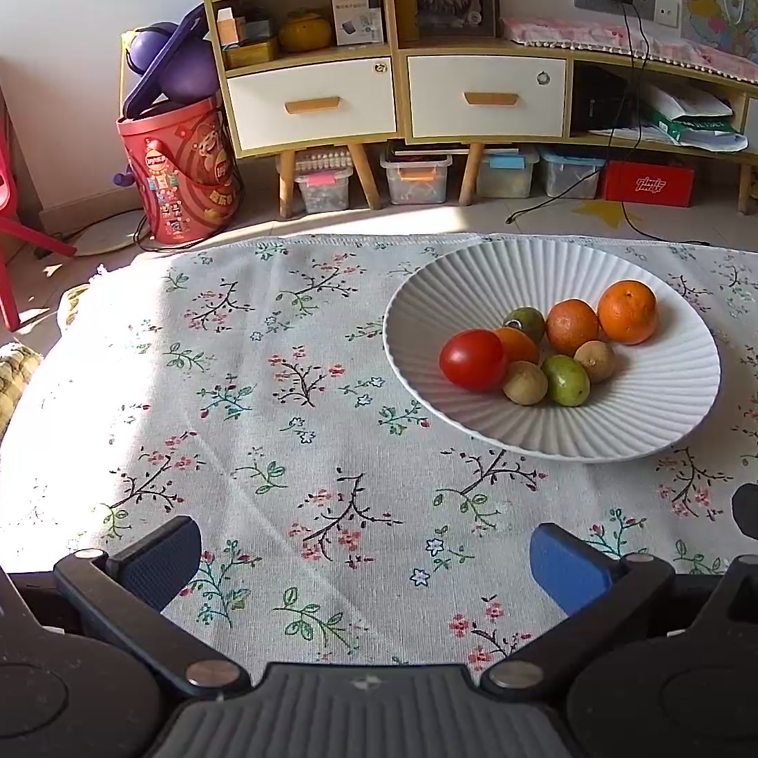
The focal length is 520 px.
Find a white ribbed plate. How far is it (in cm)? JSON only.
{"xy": [663, 390], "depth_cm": 26.8}
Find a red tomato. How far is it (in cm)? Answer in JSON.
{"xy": [475, 358], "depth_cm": 26.9}
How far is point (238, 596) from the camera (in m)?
0.23
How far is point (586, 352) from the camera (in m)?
0.29
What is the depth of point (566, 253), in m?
0.35
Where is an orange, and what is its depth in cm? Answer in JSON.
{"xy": [629, 305], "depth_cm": 28.6}
